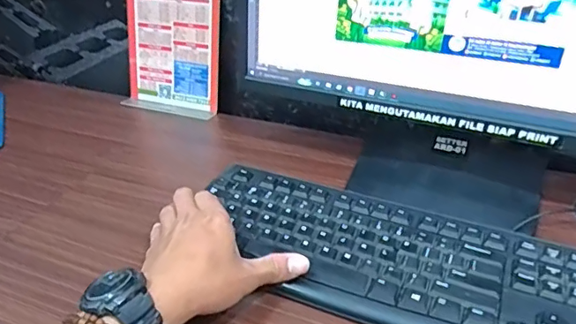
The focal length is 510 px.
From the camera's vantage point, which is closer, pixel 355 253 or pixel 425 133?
pixel 355 253

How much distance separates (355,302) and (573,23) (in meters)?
0.311

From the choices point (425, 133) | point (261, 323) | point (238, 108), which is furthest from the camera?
point (238, 108)

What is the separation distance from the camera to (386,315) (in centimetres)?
40.9

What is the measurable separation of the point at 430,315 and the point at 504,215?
17.4 cm

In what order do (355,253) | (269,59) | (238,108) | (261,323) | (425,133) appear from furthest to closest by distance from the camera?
1. (238,108)
2. (425,133)
3. (269,59)
4. (355,253)
5. (261,323)

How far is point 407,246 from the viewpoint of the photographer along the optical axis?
466mm

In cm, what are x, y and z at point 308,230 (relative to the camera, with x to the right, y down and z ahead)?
(1.8, 6.4, 48.0)

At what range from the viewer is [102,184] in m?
0.590

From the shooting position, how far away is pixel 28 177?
1.931 feet

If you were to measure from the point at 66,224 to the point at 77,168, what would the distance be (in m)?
0.126

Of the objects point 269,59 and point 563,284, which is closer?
point 563,284

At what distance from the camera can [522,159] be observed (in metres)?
0.638

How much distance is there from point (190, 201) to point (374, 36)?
26.2cm

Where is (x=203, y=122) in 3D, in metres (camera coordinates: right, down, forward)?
(-0.125, -0.058, 0.738)

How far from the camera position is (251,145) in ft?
2.242

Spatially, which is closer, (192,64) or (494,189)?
(494,189)

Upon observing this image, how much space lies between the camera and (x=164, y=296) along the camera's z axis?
0.331 m

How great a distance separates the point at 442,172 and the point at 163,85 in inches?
16.65

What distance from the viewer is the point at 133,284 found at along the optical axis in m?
0.320

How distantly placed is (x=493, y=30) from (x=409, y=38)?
0.076 metres

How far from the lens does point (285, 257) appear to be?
423mm

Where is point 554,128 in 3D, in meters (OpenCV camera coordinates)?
(0.254, -0.032, 0.519)
